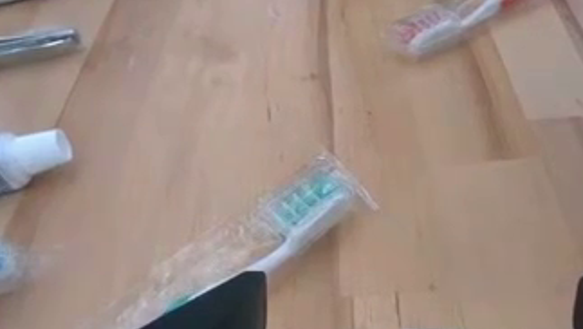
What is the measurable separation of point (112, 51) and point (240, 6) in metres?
0.082

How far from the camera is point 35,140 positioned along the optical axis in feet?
0.898

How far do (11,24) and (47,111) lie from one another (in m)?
0.106

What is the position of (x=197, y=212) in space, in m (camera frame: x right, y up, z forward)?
(-0.038, -0.020, 0.254)

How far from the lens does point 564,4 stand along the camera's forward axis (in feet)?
1.117

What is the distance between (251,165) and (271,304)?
0.077m

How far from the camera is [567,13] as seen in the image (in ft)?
1.089

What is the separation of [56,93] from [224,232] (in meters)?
0.145

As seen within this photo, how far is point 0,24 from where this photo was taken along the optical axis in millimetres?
397

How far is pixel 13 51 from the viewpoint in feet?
1.159

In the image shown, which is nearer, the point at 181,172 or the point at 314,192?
the point at 314,192

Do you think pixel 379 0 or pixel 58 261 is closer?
pixel 58 261

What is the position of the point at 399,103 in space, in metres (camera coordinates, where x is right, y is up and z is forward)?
(0.054, 0.030, 0.291)

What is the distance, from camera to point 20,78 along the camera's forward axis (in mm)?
347

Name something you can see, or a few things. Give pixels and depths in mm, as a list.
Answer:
- table [203, 82]: 324 mm
- wrapped toothbrush [257, 235]: 232 mm

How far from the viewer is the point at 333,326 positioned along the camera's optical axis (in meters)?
0.205

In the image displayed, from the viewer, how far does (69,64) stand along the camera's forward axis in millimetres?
353

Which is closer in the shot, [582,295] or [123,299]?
[582,295]
